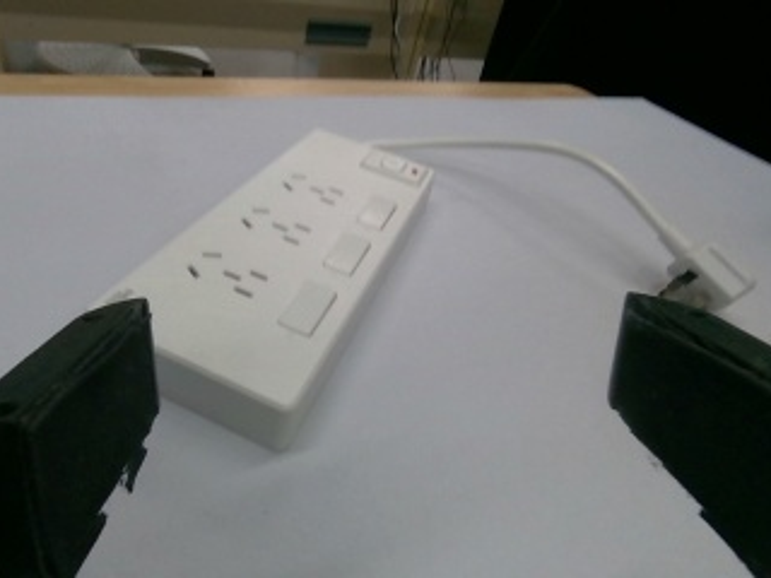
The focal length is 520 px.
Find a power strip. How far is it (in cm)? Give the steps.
Pixel: (259, 282)
Edge pixels: (194, 225), (358, 317)
Size in pixels = sqrt((358 - 194)**2 + (317 - 225)**2) = 188 px
True size ~ 8.6 cm
Distance = focal length * true size / size in pixels = 520 * 8.6 / 188 = 23.8 cm
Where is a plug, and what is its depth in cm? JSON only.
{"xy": [711, 282], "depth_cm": 28.5}
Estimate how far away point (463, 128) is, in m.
0.46
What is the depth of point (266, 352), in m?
0.19
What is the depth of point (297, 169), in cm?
29.9
